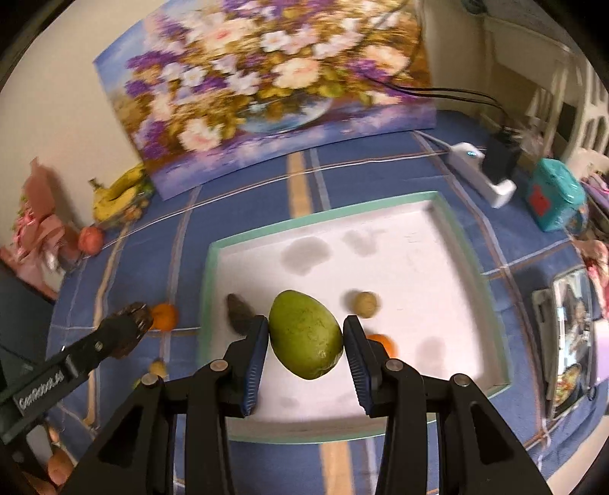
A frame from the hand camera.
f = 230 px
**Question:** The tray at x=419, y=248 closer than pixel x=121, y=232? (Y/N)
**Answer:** Y

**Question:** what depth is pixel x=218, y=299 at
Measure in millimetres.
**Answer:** Depth: 264 mm.

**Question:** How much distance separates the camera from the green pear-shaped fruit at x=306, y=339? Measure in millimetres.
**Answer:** Roughly 101 mm.

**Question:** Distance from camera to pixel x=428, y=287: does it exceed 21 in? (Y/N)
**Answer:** N

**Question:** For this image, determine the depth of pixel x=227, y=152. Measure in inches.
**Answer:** It's roughly 14.9 in from the lens.

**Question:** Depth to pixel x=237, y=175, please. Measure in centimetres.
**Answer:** That's 39.9 cm.

